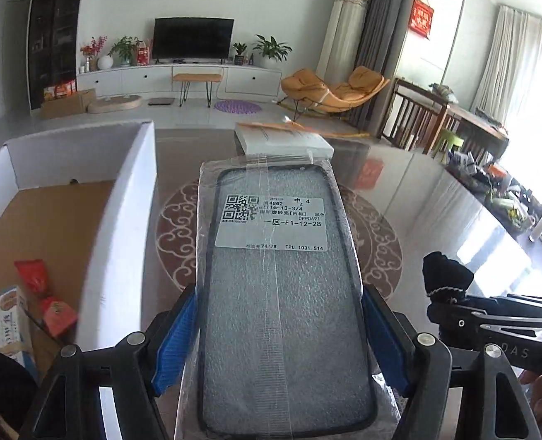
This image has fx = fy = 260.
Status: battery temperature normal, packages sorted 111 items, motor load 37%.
Query: How far does the camera sit from pixel (347, 47)?
Result: 223 centimetres
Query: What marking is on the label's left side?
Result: A QR code
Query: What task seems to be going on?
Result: A two-fingered gripper with blue pads seems to be picking up or moving a plastic-wrapped item.
Query: How much farther away does pixel (209, 63) sit than the bagged black phone case at (280, 290)?
Result: 227 centimetres
Query: Checking: how far is the white cardboard box at (119, 224) from the bagged black phone case at (280, 290)?
Result: 15 centimetres
Query: From where this photo was taken, how far away is the white cardboard box at (119, 224)?
Result: 18 centimetres
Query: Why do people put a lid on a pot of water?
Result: A lid traps heat so the water boils faster.
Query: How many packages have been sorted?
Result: The status says 111 items have been sorted.
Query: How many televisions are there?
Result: There is one television, at the back of the room.
